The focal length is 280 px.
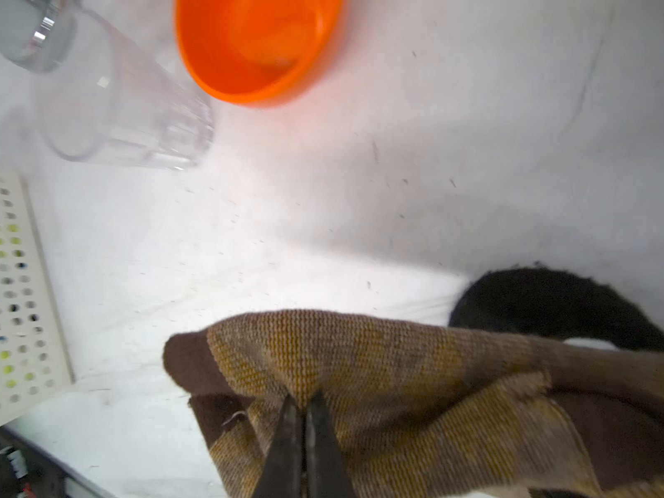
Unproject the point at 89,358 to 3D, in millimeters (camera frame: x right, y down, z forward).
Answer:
(-288, 121, 299)

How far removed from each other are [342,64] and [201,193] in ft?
0.493

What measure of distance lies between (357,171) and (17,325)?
15.70 inches

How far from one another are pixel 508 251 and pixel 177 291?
10.48 inches

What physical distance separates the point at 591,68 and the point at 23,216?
539 millimetres

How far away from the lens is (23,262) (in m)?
0.293

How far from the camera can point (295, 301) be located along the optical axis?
21.8cm

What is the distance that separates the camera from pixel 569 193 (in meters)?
0.168

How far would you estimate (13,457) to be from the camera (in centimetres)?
33.2

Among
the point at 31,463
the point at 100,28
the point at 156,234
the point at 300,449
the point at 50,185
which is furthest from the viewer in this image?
the point at 31,463

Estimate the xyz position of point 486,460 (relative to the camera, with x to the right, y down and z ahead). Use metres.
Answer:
(0.046, 0.060, 0.090)

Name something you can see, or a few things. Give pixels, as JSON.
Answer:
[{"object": "brown sock", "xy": [389, 366]}]

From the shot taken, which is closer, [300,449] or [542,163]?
[300,449]

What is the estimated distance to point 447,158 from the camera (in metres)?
0.183

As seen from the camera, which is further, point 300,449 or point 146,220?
point 146,220

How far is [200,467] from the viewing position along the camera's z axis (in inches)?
10.15

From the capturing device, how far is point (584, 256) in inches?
6.61

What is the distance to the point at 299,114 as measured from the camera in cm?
20.8
